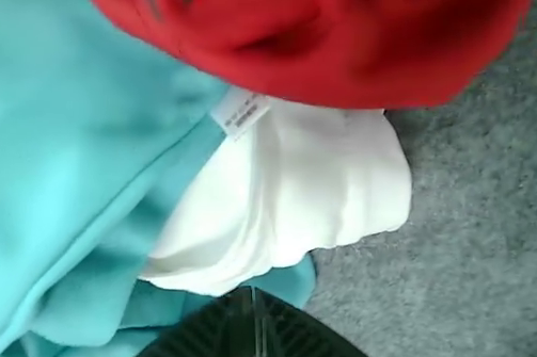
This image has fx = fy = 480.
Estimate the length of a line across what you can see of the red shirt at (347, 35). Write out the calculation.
True span ≈ 11.6 cm
Endpoints: (131, 35), (512, 35)
Apparent span = 512 - 131 = 381 px
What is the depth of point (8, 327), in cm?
12.2
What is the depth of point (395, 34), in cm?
13.1
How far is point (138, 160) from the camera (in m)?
0.126
